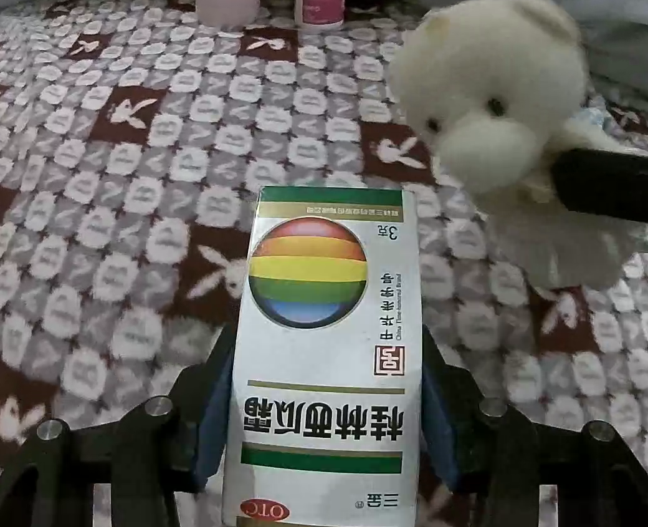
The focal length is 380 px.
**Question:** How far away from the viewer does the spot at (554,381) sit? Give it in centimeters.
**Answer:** It's about 17.7 cm away.

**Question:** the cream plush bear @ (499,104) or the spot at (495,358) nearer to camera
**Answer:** Should be the cream plush bear @ (499,104).

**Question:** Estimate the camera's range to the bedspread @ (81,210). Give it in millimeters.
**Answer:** 201 mm or so.

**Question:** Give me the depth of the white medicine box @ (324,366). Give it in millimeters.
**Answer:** I'd say 96 mm.

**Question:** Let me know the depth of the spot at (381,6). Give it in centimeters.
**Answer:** 34.7 cm from the camera.

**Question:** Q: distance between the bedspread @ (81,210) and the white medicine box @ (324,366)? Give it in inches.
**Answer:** approx 7.5 in

